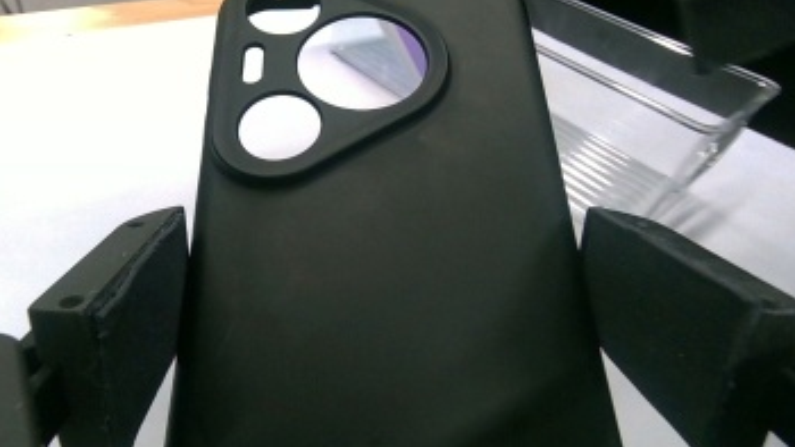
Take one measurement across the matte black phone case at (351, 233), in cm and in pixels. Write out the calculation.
True size ≈ 6.7 cm
Opposite edges: (195, 233), (570, 235)
Apparent size = √((570 - 195)² + (235 - 233)²) = 375 px
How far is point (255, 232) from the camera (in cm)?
8.8
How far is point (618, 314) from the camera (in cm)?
8.0
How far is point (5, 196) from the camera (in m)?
0.23
